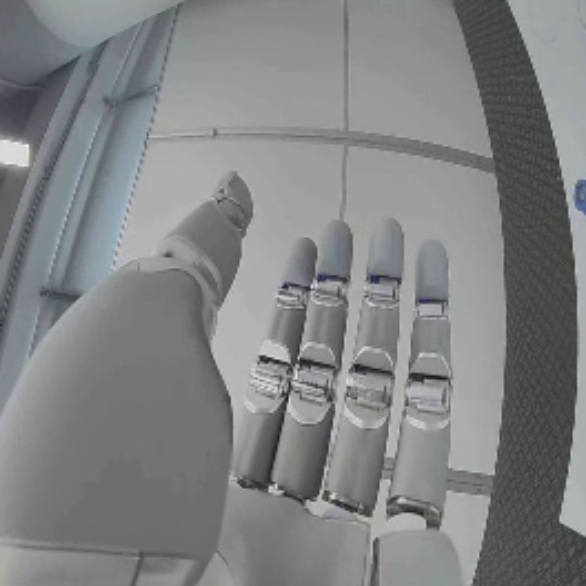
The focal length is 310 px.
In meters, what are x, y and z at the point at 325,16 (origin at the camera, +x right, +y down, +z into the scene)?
(0.205, -1.008, 1.206)

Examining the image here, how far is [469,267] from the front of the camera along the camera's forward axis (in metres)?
0.970

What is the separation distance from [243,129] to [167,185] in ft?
1.149

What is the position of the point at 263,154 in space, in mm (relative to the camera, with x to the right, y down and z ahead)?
(-100, -418, 1095)

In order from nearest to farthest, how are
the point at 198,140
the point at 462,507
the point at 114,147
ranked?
1. the point at 462,507
2. the point at 198,140
3. the point at 114,147

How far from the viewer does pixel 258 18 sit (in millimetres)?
1250

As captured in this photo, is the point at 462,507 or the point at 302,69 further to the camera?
the point at 302,69

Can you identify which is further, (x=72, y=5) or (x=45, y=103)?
(x=45, y=103)

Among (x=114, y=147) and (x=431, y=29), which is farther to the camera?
(x=114, y=147)

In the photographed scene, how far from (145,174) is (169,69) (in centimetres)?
49.9

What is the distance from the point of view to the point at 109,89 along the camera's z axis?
181.7 cm

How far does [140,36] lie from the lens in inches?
75.97

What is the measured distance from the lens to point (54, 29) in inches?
39.32

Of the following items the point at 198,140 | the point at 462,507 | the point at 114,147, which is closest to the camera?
the point at 462,507

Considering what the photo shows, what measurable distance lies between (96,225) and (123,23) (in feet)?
3.154

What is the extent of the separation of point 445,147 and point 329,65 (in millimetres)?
522

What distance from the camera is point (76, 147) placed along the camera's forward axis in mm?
1547

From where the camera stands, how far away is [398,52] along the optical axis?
44.45 inches

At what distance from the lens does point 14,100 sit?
1.222m

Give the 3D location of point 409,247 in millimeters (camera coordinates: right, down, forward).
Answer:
(384, -119, 973)

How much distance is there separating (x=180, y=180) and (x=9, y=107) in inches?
56.11

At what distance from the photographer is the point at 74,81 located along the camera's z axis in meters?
1.418

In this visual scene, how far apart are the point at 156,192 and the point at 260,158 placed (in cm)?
43.1
